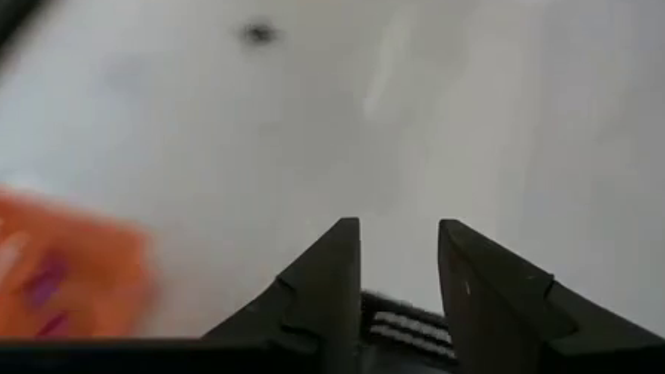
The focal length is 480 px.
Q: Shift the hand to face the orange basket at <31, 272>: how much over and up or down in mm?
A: Left by 220 millimeters; down by 119 millimeters
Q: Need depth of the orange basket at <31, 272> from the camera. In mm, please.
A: 306 millimeters
